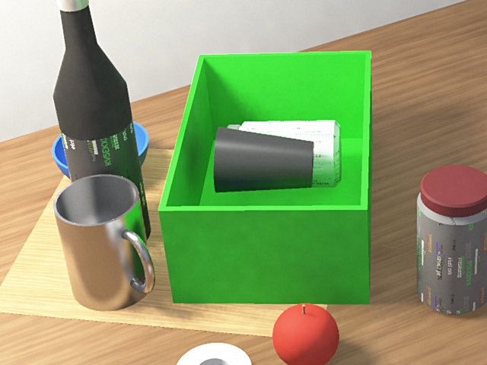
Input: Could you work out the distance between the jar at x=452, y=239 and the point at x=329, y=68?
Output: 33.8 cm
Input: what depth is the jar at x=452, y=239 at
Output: 106.4 cm
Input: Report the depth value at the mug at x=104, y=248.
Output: 112.4 cm
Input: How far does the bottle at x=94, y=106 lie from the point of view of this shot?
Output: 113.7 cm
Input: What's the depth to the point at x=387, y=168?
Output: 133.4 cm
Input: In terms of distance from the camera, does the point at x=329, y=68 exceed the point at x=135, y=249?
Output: yep
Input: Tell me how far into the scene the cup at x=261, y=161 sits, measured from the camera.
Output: 120.5 cm
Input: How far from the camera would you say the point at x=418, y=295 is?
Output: 115.3 cm
